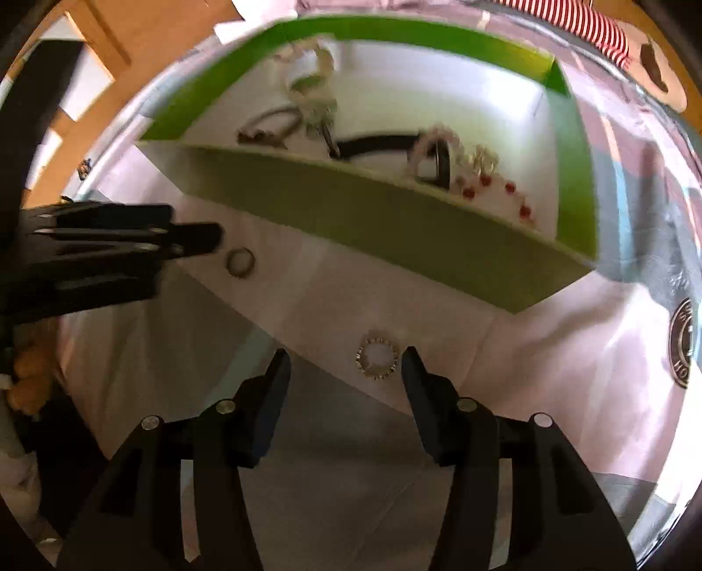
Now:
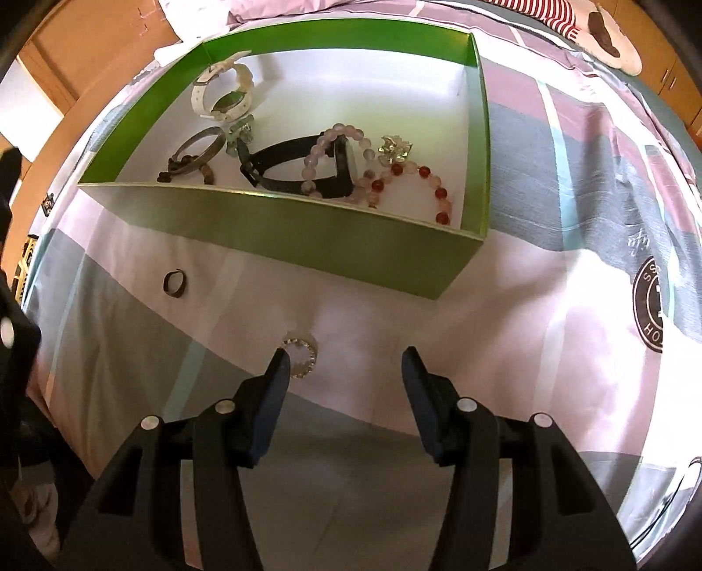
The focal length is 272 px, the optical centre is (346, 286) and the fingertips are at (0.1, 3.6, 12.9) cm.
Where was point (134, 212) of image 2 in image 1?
[195, 180]
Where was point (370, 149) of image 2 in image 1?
[463, 156]
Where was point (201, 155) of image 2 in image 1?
[276, 133]
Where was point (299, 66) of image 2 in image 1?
[375, 61]
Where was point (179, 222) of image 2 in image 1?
[250, 196]
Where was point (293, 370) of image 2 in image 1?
[370, 371]
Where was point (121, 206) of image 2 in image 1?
[179, 171]
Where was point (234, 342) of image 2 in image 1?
[305, 334]
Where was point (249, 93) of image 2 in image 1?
[329, 79]
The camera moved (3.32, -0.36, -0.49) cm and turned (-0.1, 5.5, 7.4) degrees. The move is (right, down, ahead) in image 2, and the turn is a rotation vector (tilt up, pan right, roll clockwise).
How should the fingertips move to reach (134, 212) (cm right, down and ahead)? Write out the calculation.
Match in image 1: (195, 180)
Lens distortion: too large to triangulate
Depth: about 14.6 cm
Right of the camera: about -15.3 cm
Down from the camera: about -5.3 cm
From the fingertips = (right, down, depth) - fingertips = (-15.3, -5.3, 14.6) - (0.1, 3.6, 12.9) = (-15.4, -8.9, 1.7) cm
Between the fingers? no
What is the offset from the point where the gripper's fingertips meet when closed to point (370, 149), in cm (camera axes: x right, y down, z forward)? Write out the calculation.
Match in image 1: (463, 156)
Lens distortion: too large to triangulate
Depth: about 15.9 cm
Right of the camera: about 1.5 cm
Down from the camera: about -8.8 cm
From the fingertips = (right, down, depth) - fingertips = (1.5, -8.8, 15.9) - (0.1, 3.6, 12.9) = (1.4, -12.4, 3.0) cm
Between the fingers? no
